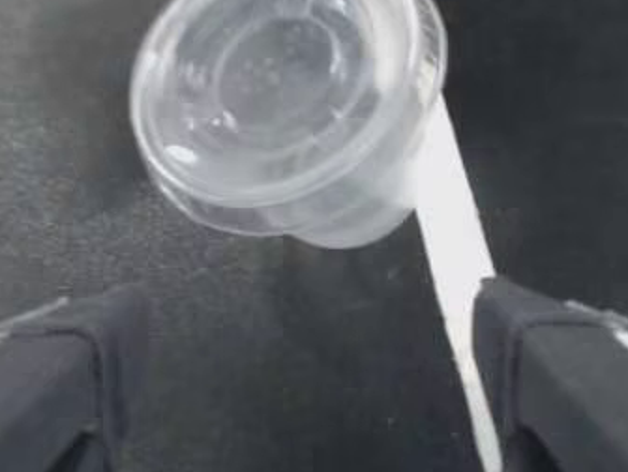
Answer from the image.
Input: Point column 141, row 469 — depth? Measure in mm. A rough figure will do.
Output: Around 178 mm
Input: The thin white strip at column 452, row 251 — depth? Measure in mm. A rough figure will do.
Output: Around 177 mm
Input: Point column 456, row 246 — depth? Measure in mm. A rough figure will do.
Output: Around 177 mm
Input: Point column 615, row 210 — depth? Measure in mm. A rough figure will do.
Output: Around 171 mm
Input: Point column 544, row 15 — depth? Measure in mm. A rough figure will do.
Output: Around 190 mm
